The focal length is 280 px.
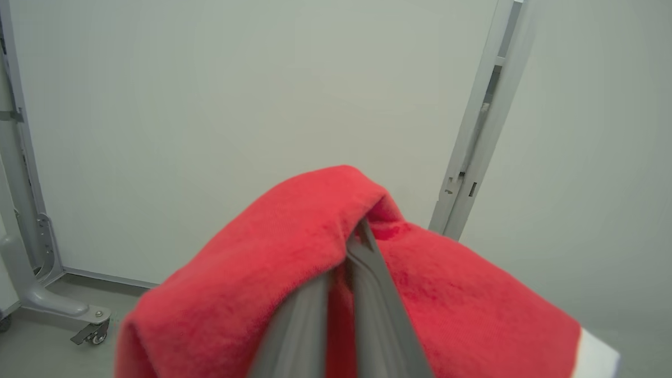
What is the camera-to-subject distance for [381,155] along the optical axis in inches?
23.74

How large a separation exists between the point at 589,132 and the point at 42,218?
1308mm

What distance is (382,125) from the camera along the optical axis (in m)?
0.579

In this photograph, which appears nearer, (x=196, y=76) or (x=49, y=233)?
(x=196, y=76)

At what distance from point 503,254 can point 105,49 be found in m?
0.991

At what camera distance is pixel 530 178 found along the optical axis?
0.611 meters

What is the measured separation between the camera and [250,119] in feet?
1.886

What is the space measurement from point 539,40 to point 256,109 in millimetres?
572

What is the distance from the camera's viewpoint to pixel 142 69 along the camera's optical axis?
0.535m

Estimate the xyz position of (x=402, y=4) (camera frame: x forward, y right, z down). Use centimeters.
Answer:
(49.4, 12.2, -33.8)

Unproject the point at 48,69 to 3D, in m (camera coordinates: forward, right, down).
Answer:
(0.532, -0.606, -0.252)

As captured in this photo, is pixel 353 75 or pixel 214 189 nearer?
pixel 353 75

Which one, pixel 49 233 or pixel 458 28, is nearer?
pixel 458 28

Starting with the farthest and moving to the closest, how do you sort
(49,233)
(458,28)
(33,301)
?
(49,233), (33,301), (458,28)

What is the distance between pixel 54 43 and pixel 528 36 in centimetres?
94.1

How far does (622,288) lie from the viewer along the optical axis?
2.298 ft

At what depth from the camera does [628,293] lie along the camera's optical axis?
705 mm

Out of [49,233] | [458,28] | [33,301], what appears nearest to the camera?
[458,28]

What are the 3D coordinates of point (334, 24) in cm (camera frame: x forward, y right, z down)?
(50.6, -0.3, -30.8)

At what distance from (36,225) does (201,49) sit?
0.637 meters

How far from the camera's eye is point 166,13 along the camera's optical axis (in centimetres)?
49.6

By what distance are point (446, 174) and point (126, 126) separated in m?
0.715

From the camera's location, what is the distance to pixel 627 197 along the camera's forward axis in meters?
0.619
